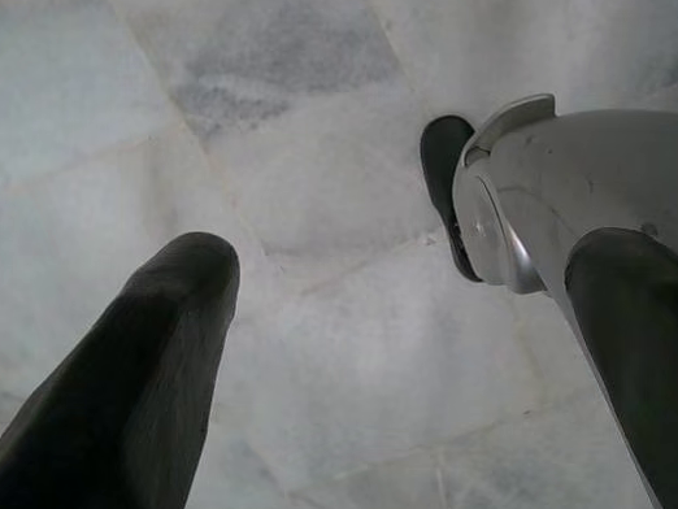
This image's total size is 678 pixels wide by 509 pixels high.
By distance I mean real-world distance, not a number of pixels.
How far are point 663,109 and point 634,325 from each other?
23.27 inches

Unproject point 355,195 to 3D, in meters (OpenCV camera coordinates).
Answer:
(0.019, -0.068, 0.603)

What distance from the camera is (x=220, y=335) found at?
0.093 metres

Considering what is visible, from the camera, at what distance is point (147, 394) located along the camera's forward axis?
2.47 inches

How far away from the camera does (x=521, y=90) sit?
1.831 feet

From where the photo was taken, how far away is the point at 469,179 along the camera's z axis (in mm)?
343

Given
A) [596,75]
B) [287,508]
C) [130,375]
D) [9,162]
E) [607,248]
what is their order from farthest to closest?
[287,508], [9,162], [596,75], [607,248], [130,375]

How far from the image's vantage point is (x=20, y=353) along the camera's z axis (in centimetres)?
69.8

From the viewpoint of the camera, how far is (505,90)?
1.835 ft

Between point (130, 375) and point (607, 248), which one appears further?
point (607, 248)

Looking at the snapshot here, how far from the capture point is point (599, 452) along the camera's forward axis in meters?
0.659

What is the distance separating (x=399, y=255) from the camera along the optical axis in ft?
2.022

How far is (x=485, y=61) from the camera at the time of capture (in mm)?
554

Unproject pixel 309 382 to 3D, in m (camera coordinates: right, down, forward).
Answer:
(-0.036, 0.162, 0.668)

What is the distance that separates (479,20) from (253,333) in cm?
44.7

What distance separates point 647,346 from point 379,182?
530 millimetres

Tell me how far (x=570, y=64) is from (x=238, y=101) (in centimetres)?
36.8

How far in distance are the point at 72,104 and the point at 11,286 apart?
0.803 ft

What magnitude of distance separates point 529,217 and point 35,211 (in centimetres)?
62.5

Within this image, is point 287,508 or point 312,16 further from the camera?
point 287,508

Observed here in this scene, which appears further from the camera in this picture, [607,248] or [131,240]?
[131,240]

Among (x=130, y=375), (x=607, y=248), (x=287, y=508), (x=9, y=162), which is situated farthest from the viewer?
(x=287, y=508)

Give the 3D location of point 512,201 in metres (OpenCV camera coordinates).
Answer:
(0.075, -0.023, 0.223)
